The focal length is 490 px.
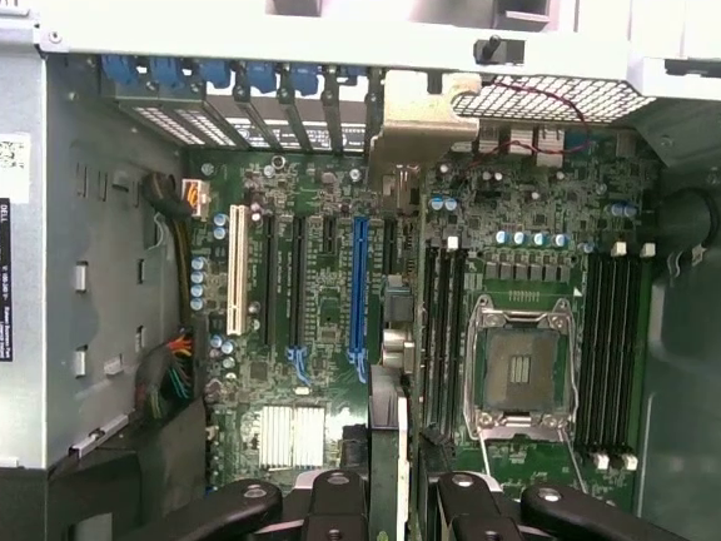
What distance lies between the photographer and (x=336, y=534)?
0.08 meters

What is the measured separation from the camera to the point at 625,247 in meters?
0.32

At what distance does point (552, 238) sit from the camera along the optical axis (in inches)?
13.28

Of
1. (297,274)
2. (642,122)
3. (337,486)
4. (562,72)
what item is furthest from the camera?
(297,274)

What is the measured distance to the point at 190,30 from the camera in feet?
0.61

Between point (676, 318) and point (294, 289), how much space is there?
0.836 ft

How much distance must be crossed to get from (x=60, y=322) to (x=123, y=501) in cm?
8.9

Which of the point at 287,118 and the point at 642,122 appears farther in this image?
the point at 642,122

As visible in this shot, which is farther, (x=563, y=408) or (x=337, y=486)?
(x=563, y=408)

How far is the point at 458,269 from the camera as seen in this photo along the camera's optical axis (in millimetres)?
338

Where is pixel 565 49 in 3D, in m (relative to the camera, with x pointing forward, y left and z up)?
(0.189, -0.078, 0.085)

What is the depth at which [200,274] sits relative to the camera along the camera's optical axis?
1.091 ft

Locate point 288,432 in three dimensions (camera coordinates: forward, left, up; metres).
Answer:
(0.338, 0.050, -0.112)

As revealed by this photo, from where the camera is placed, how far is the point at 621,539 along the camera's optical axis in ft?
0.27

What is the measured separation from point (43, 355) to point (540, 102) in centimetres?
26.7

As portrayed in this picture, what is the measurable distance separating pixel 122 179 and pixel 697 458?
365mm

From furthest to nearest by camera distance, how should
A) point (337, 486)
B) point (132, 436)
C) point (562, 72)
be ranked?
1. point (132, 436)
2. point (562, 72)
3. point (337, 486)

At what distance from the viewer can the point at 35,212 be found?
193 millimetres

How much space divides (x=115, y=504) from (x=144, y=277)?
123mm

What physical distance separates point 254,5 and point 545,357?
0.32 m

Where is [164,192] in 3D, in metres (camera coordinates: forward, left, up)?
(0.275, 0.108, 0.043)

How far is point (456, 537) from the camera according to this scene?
0.267 feet

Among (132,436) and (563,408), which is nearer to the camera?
(132,436)
